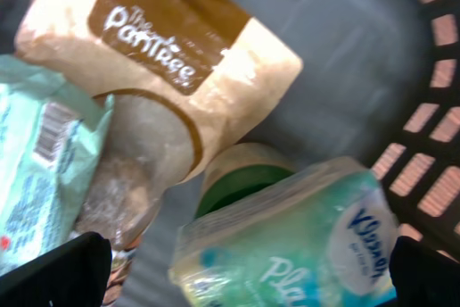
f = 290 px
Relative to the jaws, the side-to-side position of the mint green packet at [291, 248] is 15 millimetres to the right.
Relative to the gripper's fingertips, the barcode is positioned 83 millimetres to the left, 28 millimetres up and 50 millimetres forward.
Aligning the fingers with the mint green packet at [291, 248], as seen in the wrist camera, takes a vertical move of 3 millimetres up.
